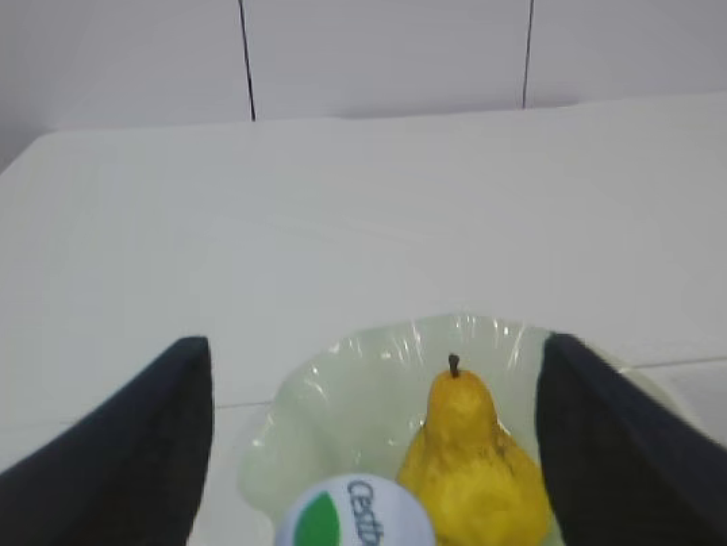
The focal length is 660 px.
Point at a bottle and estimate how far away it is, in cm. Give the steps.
Pixel: (360, 514)
Edge pixels: (287, 514), (426, 514)
Size in pixels = 426 - 287 = 139 px
Physical size ≈ 2.8 cm
Distance = focal length · physical size / size in pixels = 660 · 2.8 / 139 = 13.3 cm
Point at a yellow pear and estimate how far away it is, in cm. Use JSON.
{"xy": [477, 485], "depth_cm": 29.0}
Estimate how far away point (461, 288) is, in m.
0.543
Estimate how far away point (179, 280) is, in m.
0.570
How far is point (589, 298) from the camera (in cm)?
52.5
